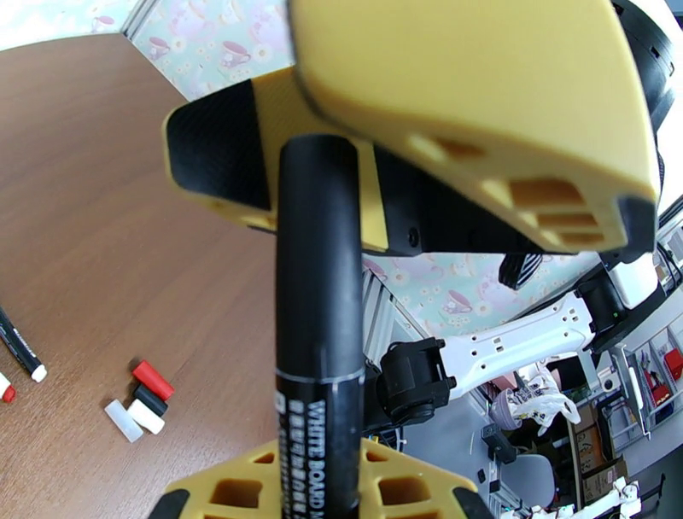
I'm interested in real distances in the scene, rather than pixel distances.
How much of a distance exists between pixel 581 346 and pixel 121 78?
0.757 metres

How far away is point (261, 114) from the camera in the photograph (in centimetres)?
7.3

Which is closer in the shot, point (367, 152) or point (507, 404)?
point (367, 152)

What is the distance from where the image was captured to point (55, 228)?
27.3 centimetres

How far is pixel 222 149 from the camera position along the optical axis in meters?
0.070

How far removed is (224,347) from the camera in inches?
14.40

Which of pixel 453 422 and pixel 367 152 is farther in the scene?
pixel 453 422

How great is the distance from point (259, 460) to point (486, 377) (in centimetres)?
34.6

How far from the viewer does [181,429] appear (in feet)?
0.916

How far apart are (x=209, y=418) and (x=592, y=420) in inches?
123.37

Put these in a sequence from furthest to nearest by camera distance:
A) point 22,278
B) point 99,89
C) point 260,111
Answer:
point 99,89
point 22,278
point 260,111

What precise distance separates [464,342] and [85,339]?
1.247 feet

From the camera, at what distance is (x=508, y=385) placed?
0.865 meters

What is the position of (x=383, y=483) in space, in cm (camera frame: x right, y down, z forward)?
(1.3, 4.7, 6.8)

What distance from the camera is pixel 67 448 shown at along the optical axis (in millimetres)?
191

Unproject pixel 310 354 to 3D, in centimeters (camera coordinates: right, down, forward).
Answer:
(-0.2, 1.2, 5.1)

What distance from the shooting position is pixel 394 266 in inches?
27.23

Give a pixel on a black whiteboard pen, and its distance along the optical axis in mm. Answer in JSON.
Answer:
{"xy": [318, 324], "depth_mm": 51}
